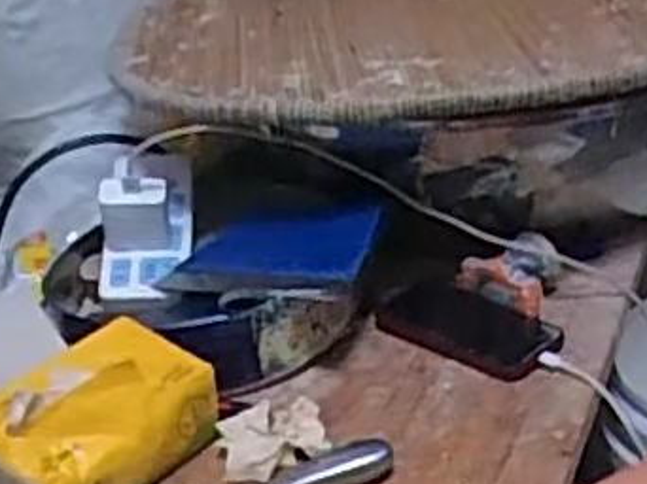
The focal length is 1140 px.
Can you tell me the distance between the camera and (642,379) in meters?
1.062

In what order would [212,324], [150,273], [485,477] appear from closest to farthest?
[485,477]
[212,324]
[150,273]

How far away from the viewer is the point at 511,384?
88.3cm

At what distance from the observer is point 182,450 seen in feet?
2.739

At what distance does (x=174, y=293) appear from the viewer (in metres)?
0.981

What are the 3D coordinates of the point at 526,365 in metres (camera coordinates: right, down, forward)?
(0.162, 0.099, 0.895)

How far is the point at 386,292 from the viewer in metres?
1.018

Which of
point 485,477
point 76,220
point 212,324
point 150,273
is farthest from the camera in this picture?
point 76,220

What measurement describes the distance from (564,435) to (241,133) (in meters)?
0.369

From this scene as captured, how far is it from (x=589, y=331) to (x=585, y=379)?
0.067 metres

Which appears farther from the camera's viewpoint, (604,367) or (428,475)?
(604,367)

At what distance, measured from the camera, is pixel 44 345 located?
3.011ft

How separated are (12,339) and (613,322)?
1.593ft

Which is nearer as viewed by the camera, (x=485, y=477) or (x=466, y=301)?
(x=485, y=477)

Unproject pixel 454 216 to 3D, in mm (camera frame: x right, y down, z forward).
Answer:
(117, -23, 1010)

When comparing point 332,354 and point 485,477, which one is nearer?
point 485,477

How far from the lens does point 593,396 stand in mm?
849

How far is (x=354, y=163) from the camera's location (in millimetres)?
1017

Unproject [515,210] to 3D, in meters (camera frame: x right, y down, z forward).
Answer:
(0.173, -0.028, 1.018)

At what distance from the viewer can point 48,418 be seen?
0.777 meters

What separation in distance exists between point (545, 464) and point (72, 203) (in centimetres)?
64.0

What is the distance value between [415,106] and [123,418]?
12.38 inches

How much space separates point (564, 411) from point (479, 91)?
0.815 feet
